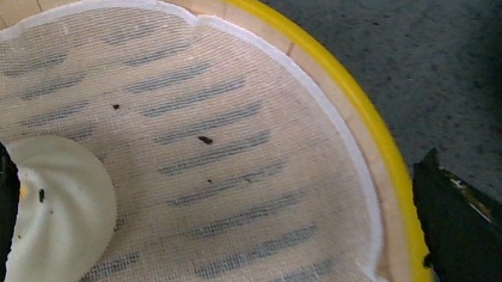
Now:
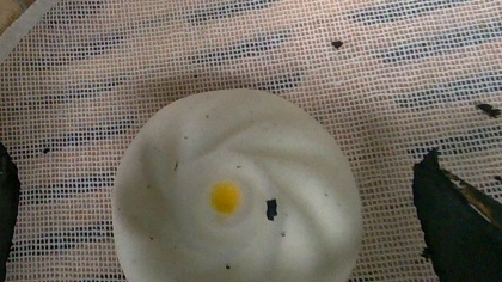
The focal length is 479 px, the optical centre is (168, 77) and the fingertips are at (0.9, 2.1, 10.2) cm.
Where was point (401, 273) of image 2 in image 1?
[150, 247]
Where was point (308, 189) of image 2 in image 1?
[69, 185]
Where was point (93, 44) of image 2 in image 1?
out of view
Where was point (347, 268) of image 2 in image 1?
[100, 236]
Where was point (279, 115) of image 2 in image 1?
[60, 147]
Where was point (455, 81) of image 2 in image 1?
[187, 124]
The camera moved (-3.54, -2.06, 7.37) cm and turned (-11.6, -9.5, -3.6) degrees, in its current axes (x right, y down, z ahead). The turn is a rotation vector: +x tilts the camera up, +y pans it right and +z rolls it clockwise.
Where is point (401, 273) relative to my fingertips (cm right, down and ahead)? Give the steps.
Same point in image 1: (150, 247)
Lens distortion: small
Corrected for the turn = (150, 247) rotated by (11.6, 9.5, 3.6) degrees = (222, 145)
Shift in x = 222 - 401 = -179 px
Pixels from centre = 222 - 168 = 54 px
Depth = (focal length * move right - pixels from centre * move ahead) / shift = (479 * (-3.54) - 54 * 7.37) / (-179) = (-1695.66 - 397.98) / (-179) = -2093.64 / (-179) = 11.7 cm
Right of the camera = (x - centre x) * depth / focal length = (401 - 168) * 11.7 / 479 = 5.7 cm
Down from the camera = (y - centre y) * depth / focal length = (273 - 77) * 11.7 / 479 = 4.8 cm
From the fingertips = (right, down, depth) - fingertips = (5.7, 4.8, 11.7) - (0.9, 2.1, 10.2) = (4.8, 2.7, 1.5) cm
Between the fingers? no
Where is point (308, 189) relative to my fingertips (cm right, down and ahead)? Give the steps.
Same point in image 1: (69, 185)
Lens distortion: small
Corrected for the turn = (69, 185) rotated by (11.6, 9.5, 3.6) degrees = (148, 81)
Shift in x = 148 - 308 = -160 px
Pixels from centre = 148 - 168 = -20 px
Depth = (focal length * move right - pixels from centre * move ahead) / shift = (479 * (-3.54) - (-20) * 7.37) / (-160) = (-1695.66 - (-147.4)) / (-160) = -1548.26 / (-160) = 9.7 cm
Right of the camera = (x - centre x) * depth / focal length = (308 - 168) * 9.7 / 479 = 2.8 cm
Down from the camera = (y - centre y) * depth / focal length = (189 - 77) * 9.7 / 479 = 2.3 cm
From the fingertips = (right, down, depth) - fingertips = (2.8, 2.3, 9.7) - (0.9, 2.1, 10.2) = (1.9, 0.2, -0.5) cm
Between the fingers? yes
